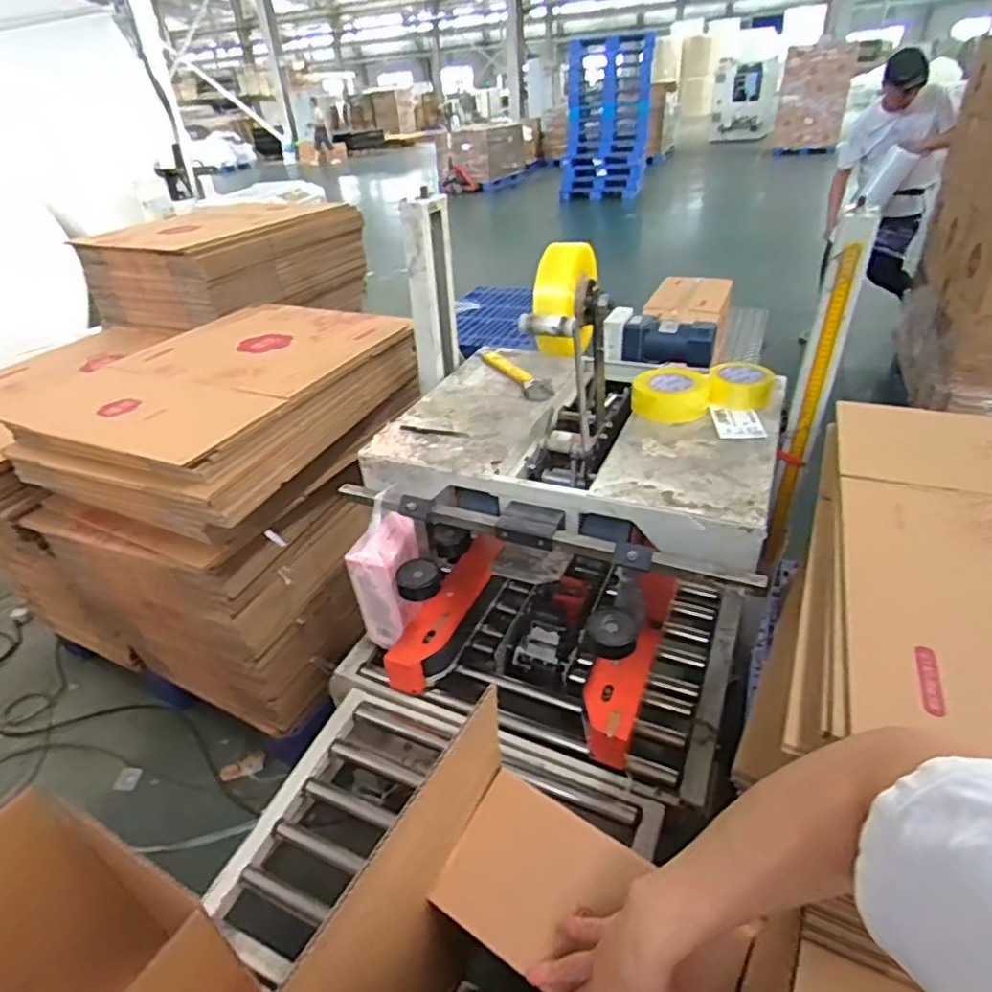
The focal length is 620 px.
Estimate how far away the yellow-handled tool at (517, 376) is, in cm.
133.5
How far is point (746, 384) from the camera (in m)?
1.131
